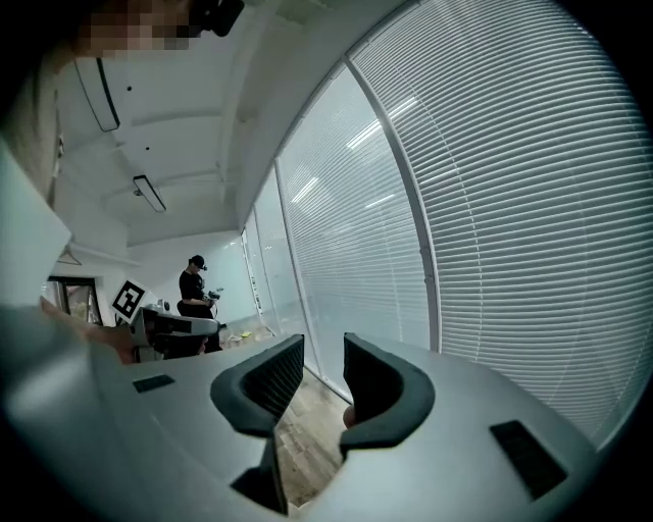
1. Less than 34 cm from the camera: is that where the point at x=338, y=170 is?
No.
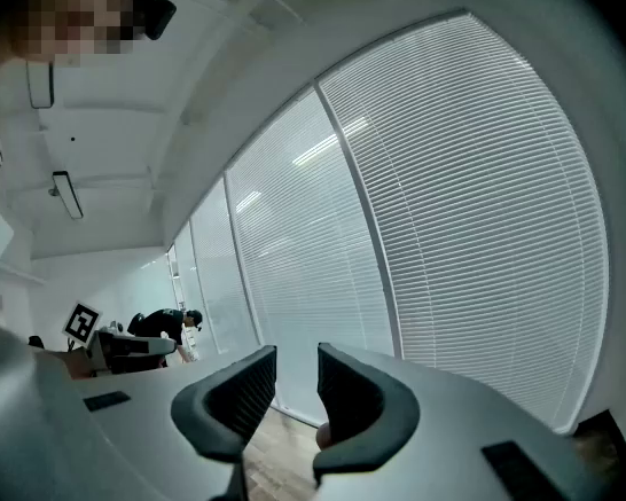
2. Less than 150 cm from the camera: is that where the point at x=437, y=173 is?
Yes.
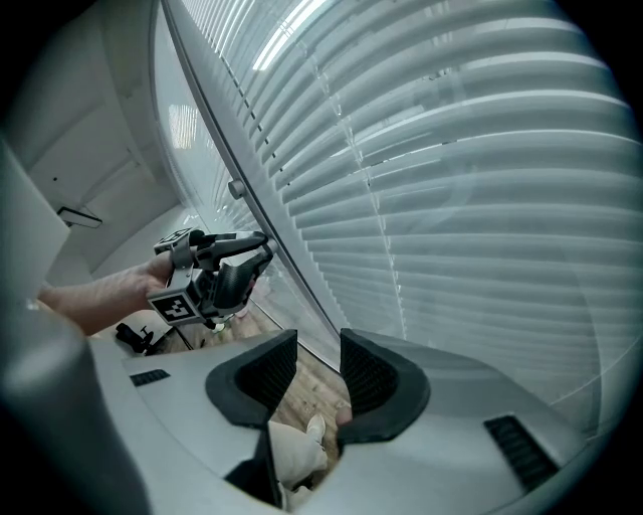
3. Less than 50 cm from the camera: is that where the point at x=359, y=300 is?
Yes.
